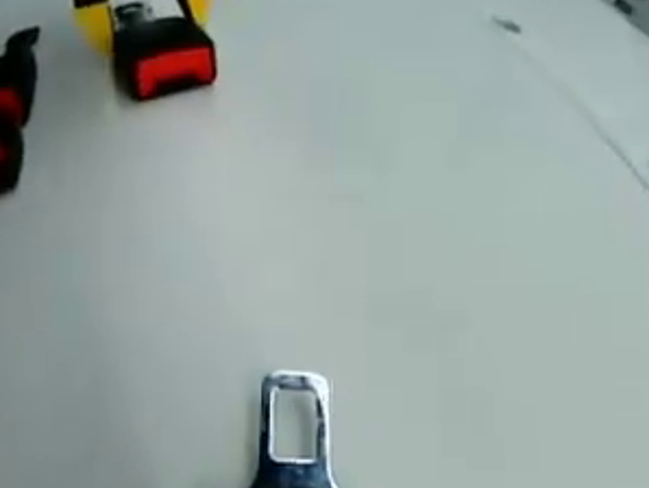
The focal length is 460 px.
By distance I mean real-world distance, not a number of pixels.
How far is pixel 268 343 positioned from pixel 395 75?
22.6 centimetres

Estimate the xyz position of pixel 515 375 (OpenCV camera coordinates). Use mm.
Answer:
(83, 53, 180)

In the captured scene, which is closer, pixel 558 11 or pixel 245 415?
pixel 245 415

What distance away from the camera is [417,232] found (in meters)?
0.219

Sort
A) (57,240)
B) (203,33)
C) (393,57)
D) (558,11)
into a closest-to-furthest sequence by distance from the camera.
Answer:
(57,240), (203,33), (393,57), (558,11)

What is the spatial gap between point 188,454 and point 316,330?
0.068 m

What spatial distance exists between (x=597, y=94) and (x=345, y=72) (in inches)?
11.31

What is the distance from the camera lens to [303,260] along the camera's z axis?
0.196m

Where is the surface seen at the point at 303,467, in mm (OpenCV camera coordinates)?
(-6, 72, 137)

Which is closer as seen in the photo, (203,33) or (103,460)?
(103,460)

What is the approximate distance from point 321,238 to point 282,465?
101 millimetres

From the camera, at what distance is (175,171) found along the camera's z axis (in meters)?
0.218

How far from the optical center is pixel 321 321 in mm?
179

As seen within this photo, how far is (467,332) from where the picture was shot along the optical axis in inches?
7.43

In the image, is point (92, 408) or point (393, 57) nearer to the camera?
point (92, 408)

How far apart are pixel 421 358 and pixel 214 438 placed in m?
0.086

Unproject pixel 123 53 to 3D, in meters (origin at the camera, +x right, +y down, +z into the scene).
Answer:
(-0.112, -0.117, 0.236)

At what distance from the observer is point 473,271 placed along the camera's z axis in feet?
0.690

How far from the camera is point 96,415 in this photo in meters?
0.140

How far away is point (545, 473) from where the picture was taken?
155 mm

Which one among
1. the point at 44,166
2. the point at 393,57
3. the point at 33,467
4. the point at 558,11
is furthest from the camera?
the point at 558,11

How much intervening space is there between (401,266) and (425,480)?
0.304 feet

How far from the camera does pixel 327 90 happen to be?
0.931ft
